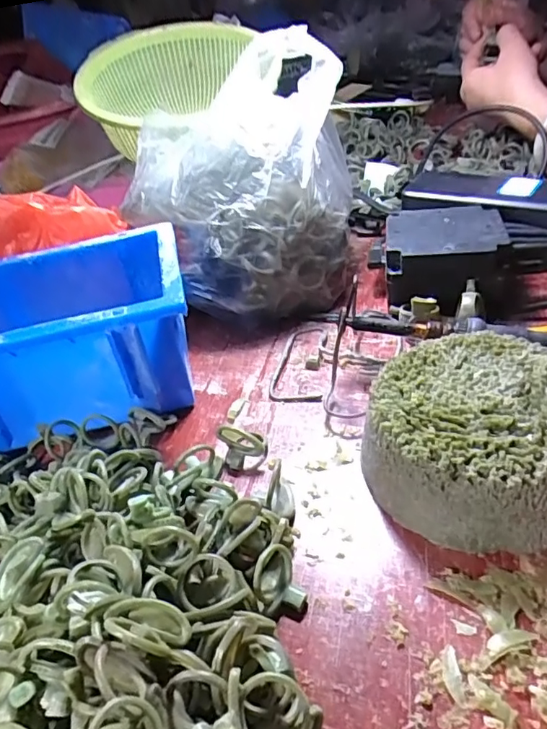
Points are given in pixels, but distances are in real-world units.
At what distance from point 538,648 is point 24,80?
30.53 inches

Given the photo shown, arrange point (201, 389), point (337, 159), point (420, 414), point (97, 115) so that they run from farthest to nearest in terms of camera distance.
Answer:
point (97, 115), point (337, 159), point (201, 389), point (420, 414)

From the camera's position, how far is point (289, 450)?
0.953 feet

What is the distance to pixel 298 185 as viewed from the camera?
34.2 cm

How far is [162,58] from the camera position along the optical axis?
572mm

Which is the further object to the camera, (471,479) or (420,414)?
(420,414)

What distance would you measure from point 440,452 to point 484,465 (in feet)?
0.057

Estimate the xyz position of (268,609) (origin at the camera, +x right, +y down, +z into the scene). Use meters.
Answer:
(-0.002, 0.098, 0.213)

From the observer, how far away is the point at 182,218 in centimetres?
36.8

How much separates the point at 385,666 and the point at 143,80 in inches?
22.83

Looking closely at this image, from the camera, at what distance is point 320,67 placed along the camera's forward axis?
374mm

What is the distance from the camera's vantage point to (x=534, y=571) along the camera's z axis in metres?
0.216

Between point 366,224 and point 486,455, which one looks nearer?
point 486,455

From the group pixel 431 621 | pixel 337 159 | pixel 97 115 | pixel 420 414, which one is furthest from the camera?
pixel 97 115

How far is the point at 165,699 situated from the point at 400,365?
17.3 centimetres

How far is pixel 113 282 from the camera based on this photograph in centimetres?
37.5

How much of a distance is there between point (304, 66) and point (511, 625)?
0.367 m

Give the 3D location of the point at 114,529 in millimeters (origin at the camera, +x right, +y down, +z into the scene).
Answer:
(-64, 67, 215)

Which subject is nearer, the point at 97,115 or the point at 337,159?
the point at 337,159

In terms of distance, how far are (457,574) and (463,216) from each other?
259 millimetres

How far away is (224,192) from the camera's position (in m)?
0.345

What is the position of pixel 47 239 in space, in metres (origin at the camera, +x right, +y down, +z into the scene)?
(-0.156, -0.086, 0.367)

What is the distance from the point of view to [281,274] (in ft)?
1.197
